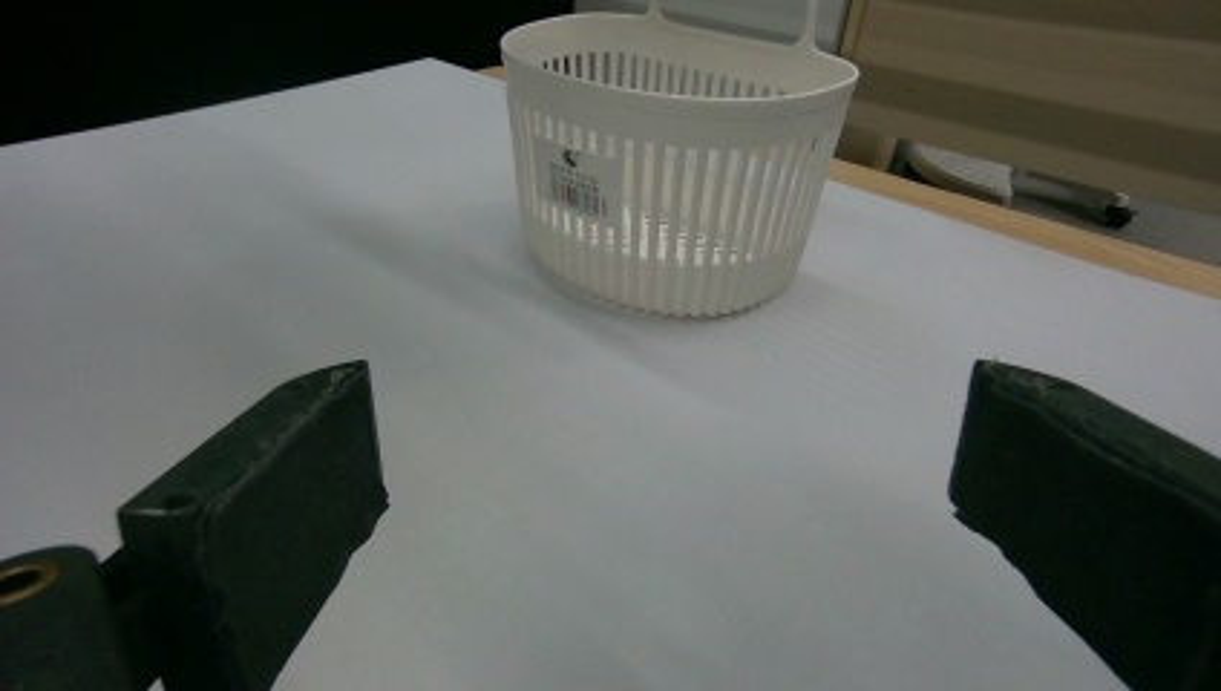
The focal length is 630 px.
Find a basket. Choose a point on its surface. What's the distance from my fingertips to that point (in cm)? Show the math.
Where the fingertips would meet: at (658, 381), depth ≈ 11.2 cm
Basket: at (672, 174), depth ≈ 24.3 cm
Ahead = object depth - fingertip depth = 24.3 - 11.2 = 13.1 cm
Right of the fingertips ≈ 1.6 cm
Down from the fingertips ≈ -7.3 cm
Total distance = √(ahead² + right² + down²) = √(13.1² + 1.6² + (-7.3)²) = 15.1 cm
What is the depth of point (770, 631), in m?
0.17
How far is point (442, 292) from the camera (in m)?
0.30
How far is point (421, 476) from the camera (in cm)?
21.2
